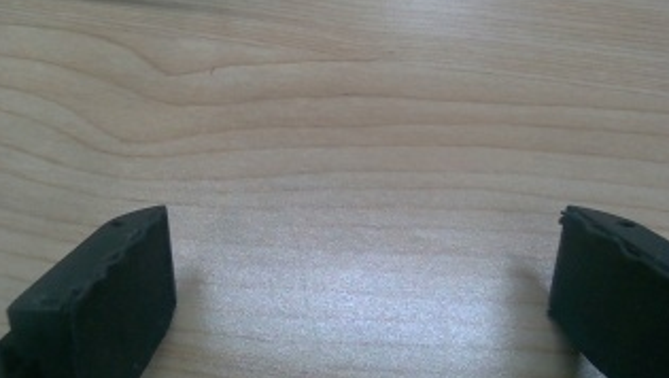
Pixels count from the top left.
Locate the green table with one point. No green table in view, so I can't say.
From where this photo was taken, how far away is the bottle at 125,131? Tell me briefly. I'd need a view that shows the bottle, and this one doesn't.
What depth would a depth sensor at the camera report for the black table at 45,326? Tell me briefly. I don't see any black table in this image.
